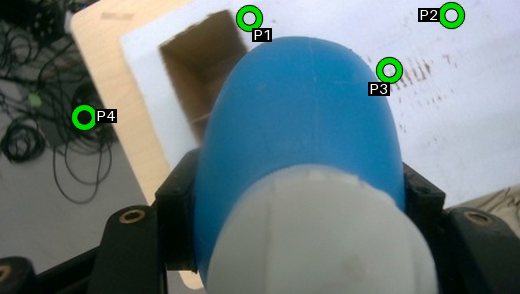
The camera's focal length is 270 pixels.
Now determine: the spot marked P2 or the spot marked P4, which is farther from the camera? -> The spot marked P4 is the more distant one.
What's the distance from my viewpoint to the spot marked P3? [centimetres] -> Maybe 44.7 cm.
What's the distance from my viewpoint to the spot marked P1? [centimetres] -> The spot marked P1 sits about 46.4 cm away.
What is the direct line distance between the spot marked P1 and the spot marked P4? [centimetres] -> 104.1 cm or so.
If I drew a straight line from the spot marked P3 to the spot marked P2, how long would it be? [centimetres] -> Roughly 12.6 cm in a straight line.
